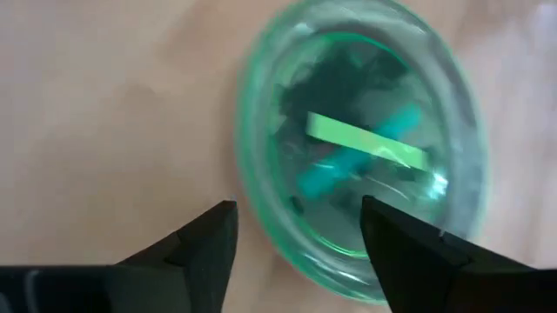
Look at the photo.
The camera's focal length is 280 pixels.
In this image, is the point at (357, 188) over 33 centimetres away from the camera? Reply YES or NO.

NO

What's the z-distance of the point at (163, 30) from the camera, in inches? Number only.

4.4

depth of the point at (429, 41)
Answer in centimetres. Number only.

17.1

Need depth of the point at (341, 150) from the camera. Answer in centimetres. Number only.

14.2

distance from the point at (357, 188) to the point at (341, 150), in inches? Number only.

0.8

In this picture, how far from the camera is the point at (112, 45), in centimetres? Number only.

10.4

